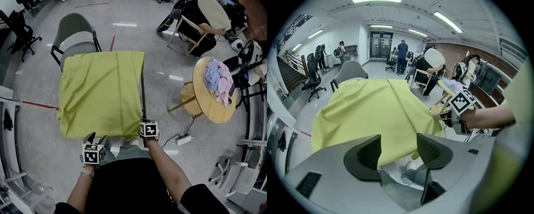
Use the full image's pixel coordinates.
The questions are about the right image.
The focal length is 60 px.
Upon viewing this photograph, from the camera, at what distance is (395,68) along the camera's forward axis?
10.279 ft

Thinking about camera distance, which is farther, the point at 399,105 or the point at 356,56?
the point at 356,56

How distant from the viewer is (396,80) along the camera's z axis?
2.002 ft

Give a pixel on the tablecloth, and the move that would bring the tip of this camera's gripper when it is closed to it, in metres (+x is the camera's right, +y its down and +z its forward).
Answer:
(375, 113), offset (-0.125, -0.008, 0.196)

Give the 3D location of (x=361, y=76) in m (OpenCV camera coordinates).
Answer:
(-0.585, -0.429, 0.830)

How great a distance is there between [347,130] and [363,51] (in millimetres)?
4671

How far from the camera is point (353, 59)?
2258 millimetres

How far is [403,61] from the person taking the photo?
2.304 m

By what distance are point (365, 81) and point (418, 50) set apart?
21.438ft

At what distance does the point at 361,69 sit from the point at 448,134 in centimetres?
190.5

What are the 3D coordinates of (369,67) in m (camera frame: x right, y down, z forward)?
(-1.671, -2.116, 3.081)

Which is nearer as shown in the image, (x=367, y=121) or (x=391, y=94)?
(x=367, y=121)

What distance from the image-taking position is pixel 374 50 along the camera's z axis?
423.5 centimetres

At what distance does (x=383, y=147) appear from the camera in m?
0.206

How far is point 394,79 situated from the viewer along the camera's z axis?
62.3 cm

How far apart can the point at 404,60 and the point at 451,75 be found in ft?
8.835

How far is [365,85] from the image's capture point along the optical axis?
0.470 m

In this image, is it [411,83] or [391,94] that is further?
[411,83]
